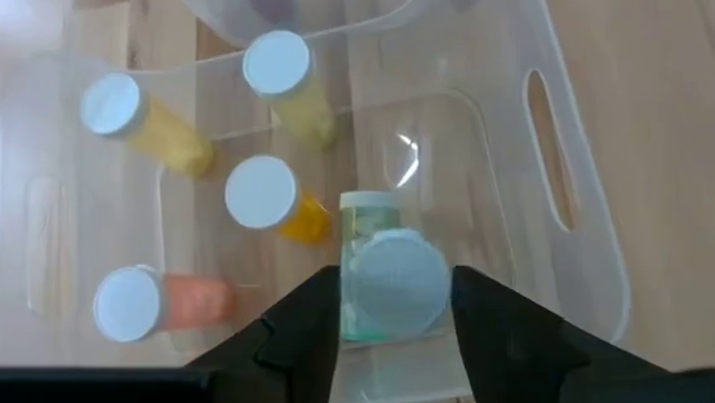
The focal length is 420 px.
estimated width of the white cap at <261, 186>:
0.026 metres
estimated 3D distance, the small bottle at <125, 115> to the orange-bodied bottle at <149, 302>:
0.074 metres
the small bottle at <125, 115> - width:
0.023 metres
